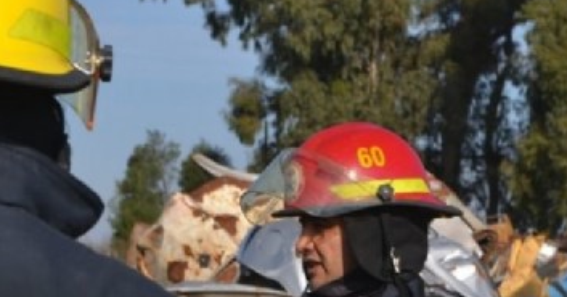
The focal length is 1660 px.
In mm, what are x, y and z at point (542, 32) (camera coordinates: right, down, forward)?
(4797, -2146, 30697)

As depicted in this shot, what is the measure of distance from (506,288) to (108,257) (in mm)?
12713

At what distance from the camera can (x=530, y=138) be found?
1215 inches

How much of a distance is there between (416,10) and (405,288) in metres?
29.2

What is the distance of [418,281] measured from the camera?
469 cm

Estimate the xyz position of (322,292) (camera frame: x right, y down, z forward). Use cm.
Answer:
(11, 41, 466)

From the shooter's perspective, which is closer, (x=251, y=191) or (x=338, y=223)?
(x=338, y=223)

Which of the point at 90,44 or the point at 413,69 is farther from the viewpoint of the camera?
the point at 413,69

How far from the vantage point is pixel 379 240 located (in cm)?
485

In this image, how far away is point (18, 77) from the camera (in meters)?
2.14

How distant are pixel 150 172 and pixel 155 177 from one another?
0.18m

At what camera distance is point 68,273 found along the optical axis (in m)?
2.07

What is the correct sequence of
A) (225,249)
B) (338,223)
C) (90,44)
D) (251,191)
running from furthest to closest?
1. (225,249)
2. (251,191)
3. (338,223)
4. (90,44)

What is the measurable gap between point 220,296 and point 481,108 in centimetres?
2680

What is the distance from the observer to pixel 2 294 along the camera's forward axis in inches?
79.8

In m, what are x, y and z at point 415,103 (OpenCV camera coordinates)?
(2.60, -0.89, 32.73)

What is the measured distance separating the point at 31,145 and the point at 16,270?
0.20 meters

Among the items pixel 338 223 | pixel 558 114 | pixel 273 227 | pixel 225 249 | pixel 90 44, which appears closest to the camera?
pixel 90 44

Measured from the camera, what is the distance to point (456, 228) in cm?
1363

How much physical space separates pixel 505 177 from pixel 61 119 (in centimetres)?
3044

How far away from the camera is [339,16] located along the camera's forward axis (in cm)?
3194

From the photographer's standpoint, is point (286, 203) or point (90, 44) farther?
point (286, 203)

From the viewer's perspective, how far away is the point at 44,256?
81.3 inches
